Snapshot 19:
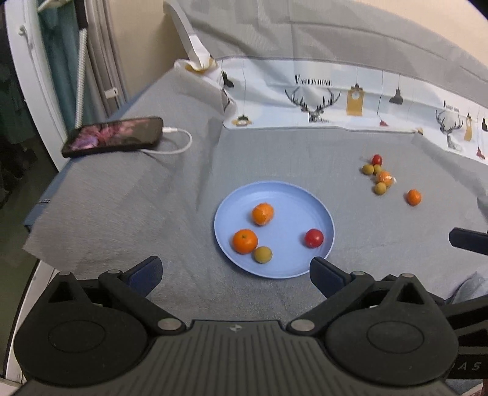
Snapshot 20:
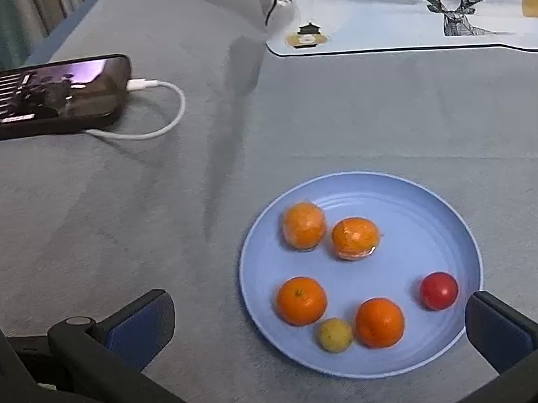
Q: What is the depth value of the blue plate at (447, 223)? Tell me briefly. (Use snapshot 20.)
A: Estimated at 39.0cm.
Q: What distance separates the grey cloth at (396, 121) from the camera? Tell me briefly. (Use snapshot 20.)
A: 51.3cm.
